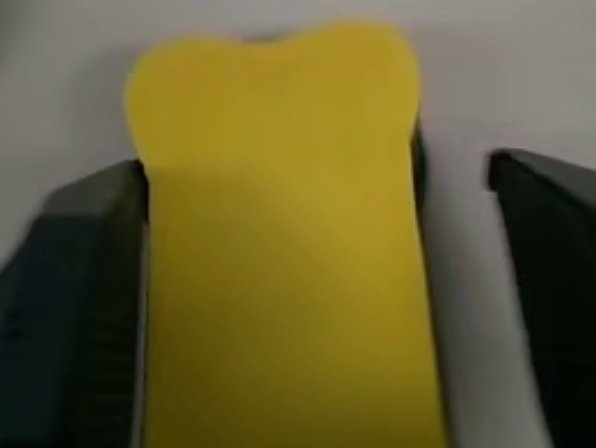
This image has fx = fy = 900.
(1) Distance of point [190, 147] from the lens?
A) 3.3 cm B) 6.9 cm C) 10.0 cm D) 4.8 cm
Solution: C
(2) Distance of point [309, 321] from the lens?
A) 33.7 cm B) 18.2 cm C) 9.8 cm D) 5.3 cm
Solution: C
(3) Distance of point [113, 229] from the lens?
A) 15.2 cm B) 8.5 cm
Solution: B
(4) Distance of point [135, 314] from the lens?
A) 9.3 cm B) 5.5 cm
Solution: A
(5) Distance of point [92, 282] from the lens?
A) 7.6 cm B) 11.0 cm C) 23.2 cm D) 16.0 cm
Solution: A
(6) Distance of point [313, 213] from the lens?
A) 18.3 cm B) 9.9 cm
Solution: B
